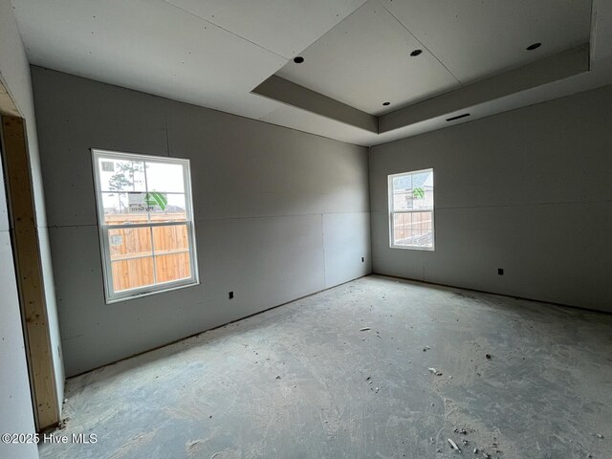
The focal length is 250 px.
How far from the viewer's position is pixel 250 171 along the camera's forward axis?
141 inches

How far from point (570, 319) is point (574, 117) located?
258 cm

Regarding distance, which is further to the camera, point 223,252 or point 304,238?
point 304,238

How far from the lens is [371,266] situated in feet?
18.7

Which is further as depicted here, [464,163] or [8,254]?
[464,163]

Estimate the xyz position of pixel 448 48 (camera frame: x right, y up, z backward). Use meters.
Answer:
(1.48, 1.89, -2.65)

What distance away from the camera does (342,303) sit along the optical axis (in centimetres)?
395

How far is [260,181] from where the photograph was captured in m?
3.70

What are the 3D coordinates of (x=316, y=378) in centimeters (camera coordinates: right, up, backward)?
(9, -129, -220)

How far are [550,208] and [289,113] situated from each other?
3.86 metres

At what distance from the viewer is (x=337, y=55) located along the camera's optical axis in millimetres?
2719

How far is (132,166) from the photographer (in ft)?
8.84

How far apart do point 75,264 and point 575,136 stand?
594 centimetres

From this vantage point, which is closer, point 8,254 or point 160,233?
point 8,254

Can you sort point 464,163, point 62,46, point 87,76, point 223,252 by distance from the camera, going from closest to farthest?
point 62,46 < point 87,76 < point 223,252 < point 464,163

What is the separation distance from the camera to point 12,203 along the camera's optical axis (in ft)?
5.33

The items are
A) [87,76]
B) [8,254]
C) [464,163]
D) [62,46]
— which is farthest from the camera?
[464,163]

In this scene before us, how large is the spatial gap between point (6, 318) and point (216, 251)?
224 cm

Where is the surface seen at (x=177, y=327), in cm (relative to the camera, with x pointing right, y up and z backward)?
(-149, -114, -295)

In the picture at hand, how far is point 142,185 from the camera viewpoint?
276cm

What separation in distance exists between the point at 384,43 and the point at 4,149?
3.16m

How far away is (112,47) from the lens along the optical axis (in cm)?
201

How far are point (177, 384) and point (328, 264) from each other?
3055 mm
